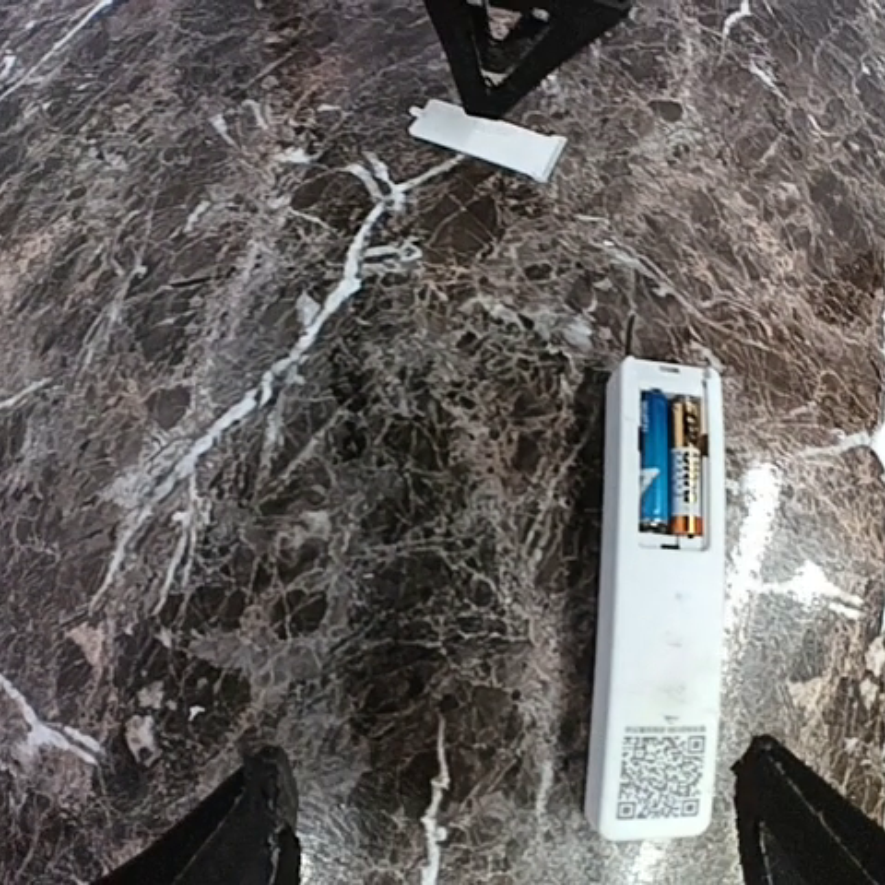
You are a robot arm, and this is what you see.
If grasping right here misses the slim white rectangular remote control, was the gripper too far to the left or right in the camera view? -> left
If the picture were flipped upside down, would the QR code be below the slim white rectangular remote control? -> no
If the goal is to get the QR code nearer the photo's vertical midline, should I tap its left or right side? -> right
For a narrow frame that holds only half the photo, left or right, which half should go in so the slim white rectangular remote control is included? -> right
